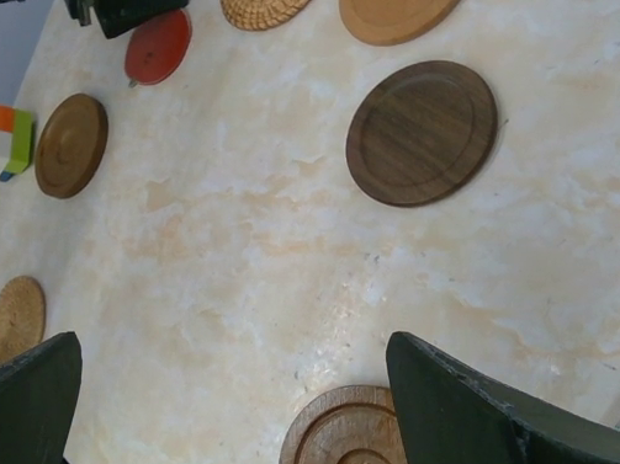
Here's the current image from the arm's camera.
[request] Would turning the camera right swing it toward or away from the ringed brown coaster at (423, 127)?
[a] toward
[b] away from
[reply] a
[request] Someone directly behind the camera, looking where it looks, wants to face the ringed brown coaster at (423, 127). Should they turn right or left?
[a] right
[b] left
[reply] a
